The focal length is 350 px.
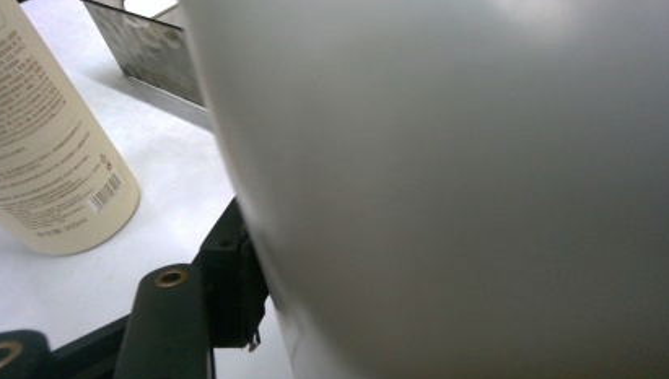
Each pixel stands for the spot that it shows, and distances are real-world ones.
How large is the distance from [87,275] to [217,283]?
20.1 cm

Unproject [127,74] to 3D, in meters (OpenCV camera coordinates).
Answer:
(-0.208, -0.116, 0.350)

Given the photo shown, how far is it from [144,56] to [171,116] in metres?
0.058

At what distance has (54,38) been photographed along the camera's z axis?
1.328ft

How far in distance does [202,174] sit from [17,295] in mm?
134

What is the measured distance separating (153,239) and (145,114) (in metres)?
0.139

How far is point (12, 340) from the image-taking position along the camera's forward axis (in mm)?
56

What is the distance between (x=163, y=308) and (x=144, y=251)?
0.196 m

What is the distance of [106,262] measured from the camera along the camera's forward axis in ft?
0.736

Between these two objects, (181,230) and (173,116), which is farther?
(173,116)

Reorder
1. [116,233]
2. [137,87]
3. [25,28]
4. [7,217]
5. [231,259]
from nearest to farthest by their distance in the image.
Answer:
[231,259]
[25,28]
[7,217]
[116,233]
[137,87]

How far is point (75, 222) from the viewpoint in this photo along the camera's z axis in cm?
20.8

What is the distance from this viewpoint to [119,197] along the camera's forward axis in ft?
0.751

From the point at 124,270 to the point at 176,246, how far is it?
3.4 centimetres

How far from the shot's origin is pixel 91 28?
1.373 feet

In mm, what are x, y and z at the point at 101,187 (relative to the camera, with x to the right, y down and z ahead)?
(-142, -1, 212)

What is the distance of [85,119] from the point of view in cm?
19.8

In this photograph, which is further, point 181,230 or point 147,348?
point 181,230

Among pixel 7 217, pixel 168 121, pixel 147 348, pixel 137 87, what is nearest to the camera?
pixel 147 348

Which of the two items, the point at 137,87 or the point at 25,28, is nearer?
the point at 25,28

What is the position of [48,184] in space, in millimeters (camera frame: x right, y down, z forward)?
(-153, -3, 185)

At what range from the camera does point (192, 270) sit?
2.78 inches

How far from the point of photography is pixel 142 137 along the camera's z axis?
0.974 ft
